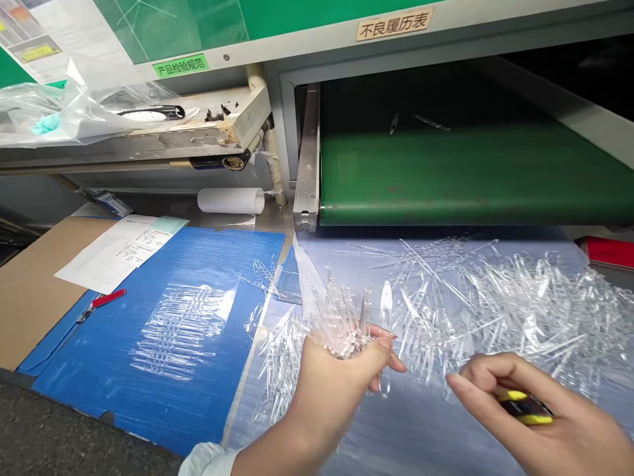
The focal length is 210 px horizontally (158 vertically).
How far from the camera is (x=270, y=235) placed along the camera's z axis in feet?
1.634

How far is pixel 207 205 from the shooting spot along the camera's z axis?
19.56 inches

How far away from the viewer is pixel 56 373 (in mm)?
266

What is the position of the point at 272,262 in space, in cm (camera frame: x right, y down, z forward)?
(-9.9, 7.2, 44.4)

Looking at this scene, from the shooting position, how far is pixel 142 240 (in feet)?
1.551

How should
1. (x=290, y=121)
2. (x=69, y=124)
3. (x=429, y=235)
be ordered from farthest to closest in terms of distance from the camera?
(x=429, y=235)
(x=290, y=121)
(x=69, y=124)

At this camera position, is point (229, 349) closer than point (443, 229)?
Yes

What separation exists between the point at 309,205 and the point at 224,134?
7.43 inches

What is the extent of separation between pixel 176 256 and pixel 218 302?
0.197 m

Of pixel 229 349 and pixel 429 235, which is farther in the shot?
pixel 429 235

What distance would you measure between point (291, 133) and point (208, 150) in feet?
0.817

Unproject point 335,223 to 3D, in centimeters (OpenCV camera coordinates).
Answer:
(2.8, -3.4, 39.4)

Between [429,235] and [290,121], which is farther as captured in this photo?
[429,235]

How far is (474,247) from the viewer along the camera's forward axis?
1.614 ft

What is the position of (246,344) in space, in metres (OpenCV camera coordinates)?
(-0.120, 0.243, 0.335)

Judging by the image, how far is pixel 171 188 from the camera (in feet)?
1.822

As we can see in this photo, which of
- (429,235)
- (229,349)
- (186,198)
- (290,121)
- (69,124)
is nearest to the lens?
(69,124)

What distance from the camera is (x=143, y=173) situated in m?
0.550

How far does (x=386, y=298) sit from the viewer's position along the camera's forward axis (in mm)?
225

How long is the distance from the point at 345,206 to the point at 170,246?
17.55 inches

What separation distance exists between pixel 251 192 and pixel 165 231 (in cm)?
28.9

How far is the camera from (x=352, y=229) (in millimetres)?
506

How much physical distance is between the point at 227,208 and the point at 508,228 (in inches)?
23.27
